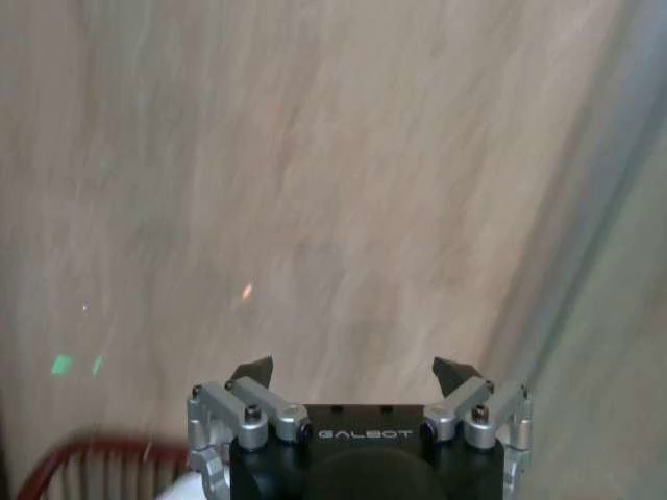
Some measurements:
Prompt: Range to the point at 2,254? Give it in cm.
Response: 28.8 centimeters

